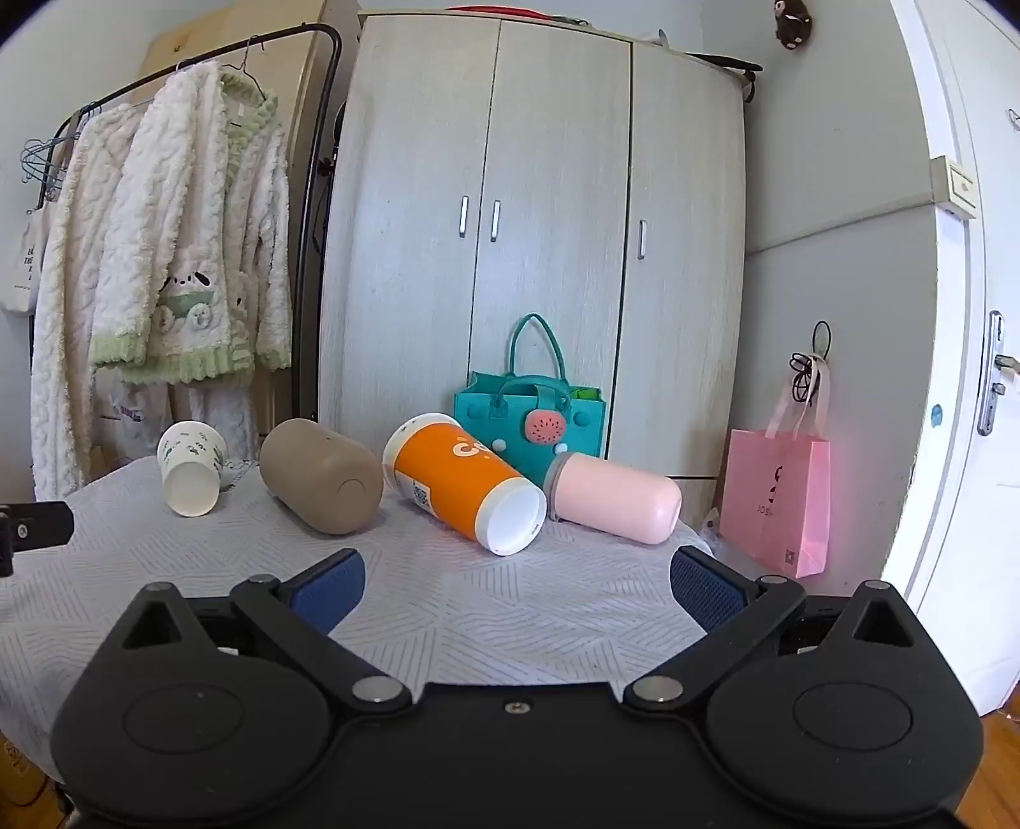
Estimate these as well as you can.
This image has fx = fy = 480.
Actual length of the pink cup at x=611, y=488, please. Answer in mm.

121

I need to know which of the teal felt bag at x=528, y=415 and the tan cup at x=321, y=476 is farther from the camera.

teal felt bag

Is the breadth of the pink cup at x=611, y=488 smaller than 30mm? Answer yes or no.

No.

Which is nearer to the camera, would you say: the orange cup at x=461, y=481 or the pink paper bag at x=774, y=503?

orange cup

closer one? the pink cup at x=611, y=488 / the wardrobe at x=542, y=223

pink cup

